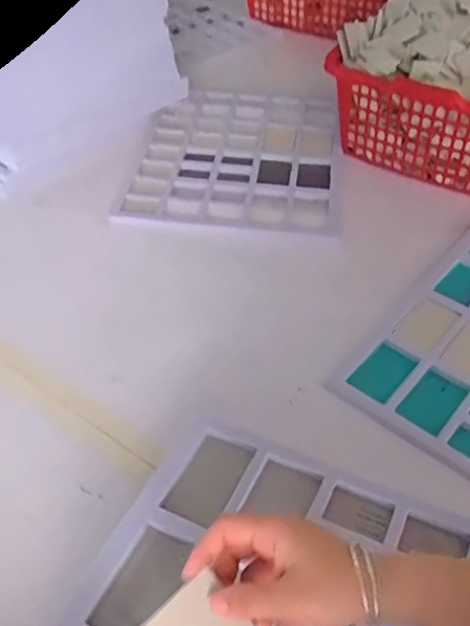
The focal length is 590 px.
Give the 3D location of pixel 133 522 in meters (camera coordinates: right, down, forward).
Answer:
(-0.087, 0.181, 0.505)

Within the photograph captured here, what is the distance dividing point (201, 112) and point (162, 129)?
8.5 cm

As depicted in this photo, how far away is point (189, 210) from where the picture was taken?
903 mm

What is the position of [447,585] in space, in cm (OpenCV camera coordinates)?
(12.9, 16.6, 34.7)

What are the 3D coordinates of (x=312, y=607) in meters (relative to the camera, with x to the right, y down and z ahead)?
(0.048, 0.181, 0.353)

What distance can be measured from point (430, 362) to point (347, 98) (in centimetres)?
46.4

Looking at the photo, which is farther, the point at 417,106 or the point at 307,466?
the point at 417,106

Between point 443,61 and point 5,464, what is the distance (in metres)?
0.856

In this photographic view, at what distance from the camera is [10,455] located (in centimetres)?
62.7

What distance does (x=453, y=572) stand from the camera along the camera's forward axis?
13.77 inches

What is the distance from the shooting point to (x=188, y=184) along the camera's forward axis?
36.81 inches

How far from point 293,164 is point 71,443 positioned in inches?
23.09

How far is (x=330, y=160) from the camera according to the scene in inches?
38.71

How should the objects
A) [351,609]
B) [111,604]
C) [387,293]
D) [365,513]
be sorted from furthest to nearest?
[387,293] → [365,513] → [111,604] → [351,609]

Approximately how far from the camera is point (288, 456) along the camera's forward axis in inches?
20.86

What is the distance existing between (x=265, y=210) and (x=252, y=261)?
0.150 metres

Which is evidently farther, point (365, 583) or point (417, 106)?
point (417, 106)

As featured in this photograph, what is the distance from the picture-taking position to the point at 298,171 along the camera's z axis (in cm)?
97.7

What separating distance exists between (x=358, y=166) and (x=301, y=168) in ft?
0.307

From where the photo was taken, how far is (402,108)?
87.6cm

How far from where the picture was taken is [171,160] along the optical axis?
978mm

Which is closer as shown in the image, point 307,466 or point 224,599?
point 224,599

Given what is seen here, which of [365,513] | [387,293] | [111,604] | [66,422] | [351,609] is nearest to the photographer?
[351,609]
